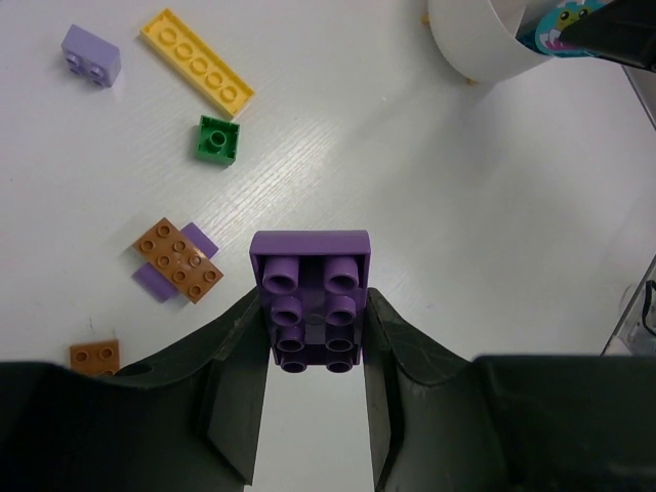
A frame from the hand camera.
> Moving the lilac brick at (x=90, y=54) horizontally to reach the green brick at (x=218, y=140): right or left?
right
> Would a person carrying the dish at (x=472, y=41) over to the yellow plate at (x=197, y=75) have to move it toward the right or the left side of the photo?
left
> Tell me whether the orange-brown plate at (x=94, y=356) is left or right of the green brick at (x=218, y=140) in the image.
left
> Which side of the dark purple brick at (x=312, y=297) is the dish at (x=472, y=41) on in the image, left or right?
right
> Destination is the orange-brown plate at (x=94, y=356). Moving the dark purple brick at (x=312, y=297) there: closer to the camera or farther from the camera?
farther
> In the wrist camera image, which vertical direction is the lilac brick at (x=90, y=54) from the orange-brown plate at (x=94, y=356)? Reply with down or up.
up
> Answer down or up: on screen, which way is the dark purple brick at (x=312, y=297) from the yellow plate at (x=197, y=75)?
down
